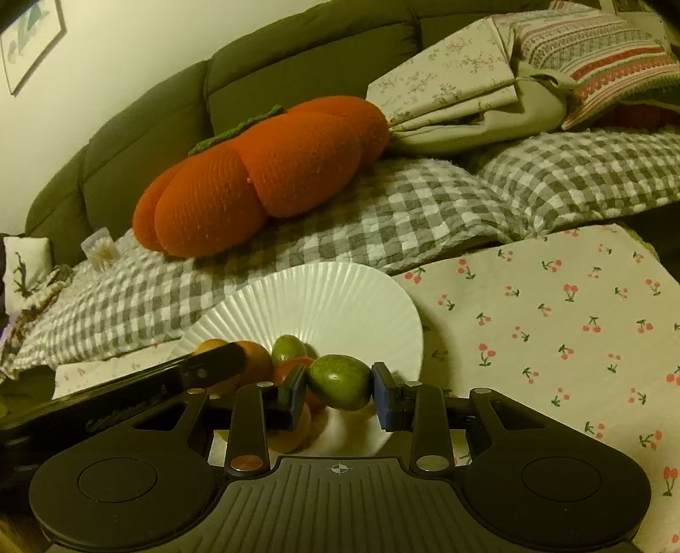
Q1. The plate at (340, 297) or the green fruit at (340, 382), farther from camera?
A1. The plate is farther.

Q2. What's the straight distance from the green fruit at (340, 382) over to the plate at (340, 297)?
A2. Straight line: 12.6 cm.

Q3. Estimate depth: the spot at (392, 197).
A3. Somewhere near 31.7 cm.

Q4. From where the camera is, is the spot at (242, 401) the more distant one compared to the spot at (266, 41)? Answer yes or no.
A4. no

